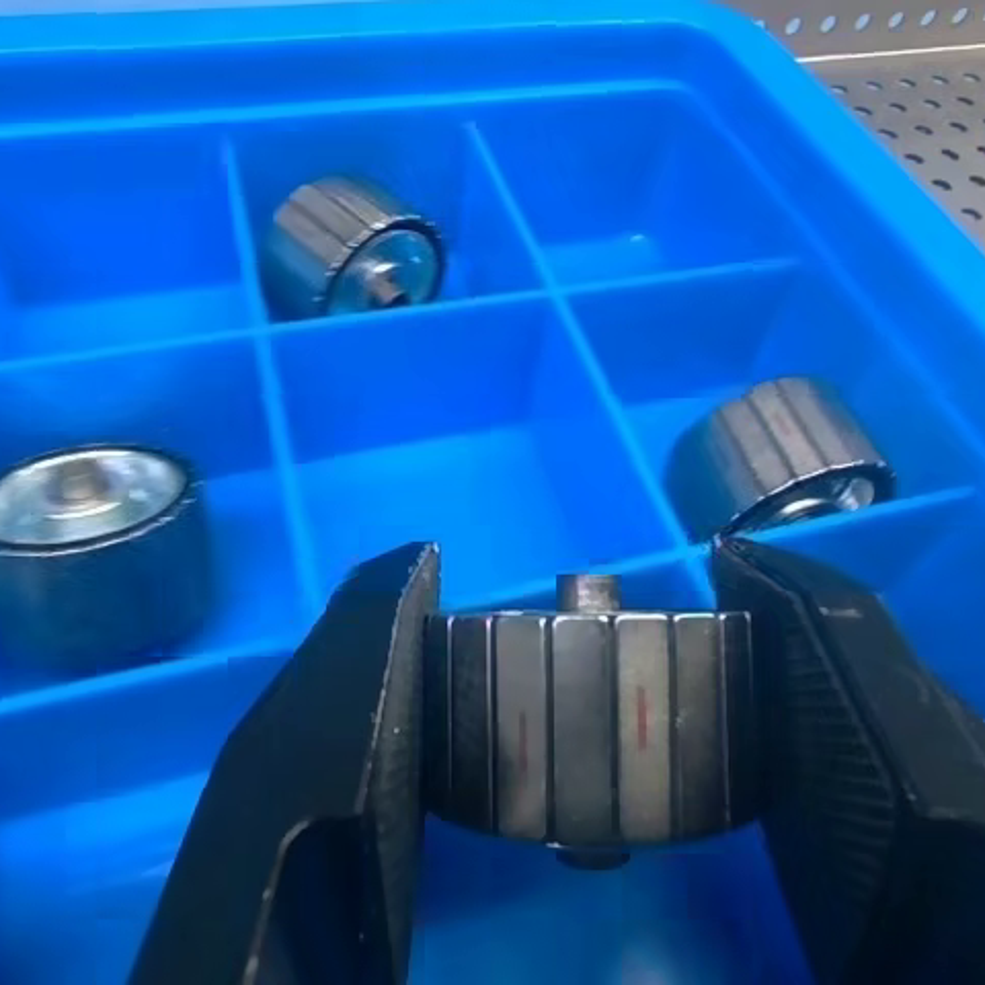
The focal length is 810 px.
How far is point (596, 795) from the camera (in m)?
0.073
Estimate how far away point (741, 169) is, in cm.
16.5
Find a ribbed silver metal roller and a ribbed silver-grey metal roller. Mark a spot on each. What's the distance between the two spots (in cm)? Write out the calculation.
Ribbed silver metal roller: pixel (780, 456), depth ≈ 13.0 cm
Ribbed silver-grey metal roller: pixel (594, 729), depth ≈ 7.3 cm
Offset in the image plane ≈ 4.6 cm
Depth offset = 13.0 - 7.3 = 5.7 cm
Distance = sqrt(offset in the image plane^2 + depth offset^2) = sqrt(4.6^2 + 5.7^2) = 7.3 cm
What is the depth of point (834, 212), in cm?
14.4
